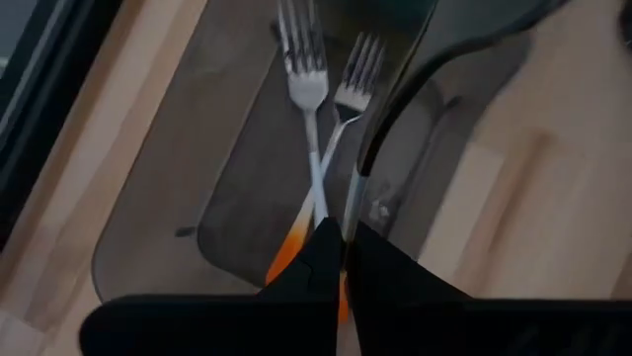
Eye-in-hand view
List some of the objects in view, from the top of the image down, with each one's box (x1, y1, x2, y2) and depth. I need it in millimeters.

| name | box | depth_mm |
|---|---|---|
| silver fork | [277, 0, 329, 226] | 215 |
| silver fork | [266, 34, 384, 284] | 214 |

